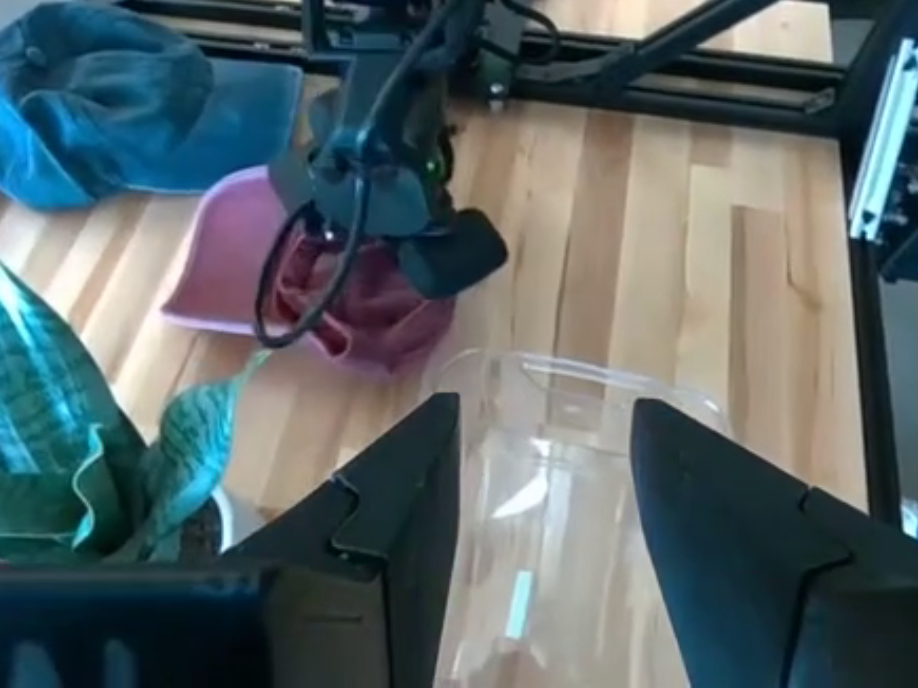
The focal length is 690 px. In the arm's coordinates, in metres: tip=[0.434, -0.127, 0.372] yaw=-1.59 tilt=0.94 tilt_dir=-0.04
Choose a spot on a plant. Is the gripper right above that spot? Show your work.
Plant: pixel (55, 490)
Going straight down, the gripper lands at: (496, 679)
Error right in the picture: about -0.208 m
Error up in the picture: about 0.060 m
Picture right, in the arm's axes = (cos(yaw), sin(yaw)) = (cos(-1.59), sin(-1.59)) = (-0.019, -1.000)
Picture up, in the arm's axes = (-sin(yaw), cos(yaw)) = (1.000, -0.019)
Move = error right * picture right + error up * picture up = -0.208 * (-0.019, -1.000) + 0.060 * (1.000, -0.019) = (0.064, 0.207) m
Goal = tip + move = (0.434, -0.127) + (0.064, 0.207) = (0.498, 0.080) m
Length of the move = sqrt(0.064^2 + 0.207^2) = 0.217 m
Lined up (within 0.02 m)? 0.217 >= 0.02, so no
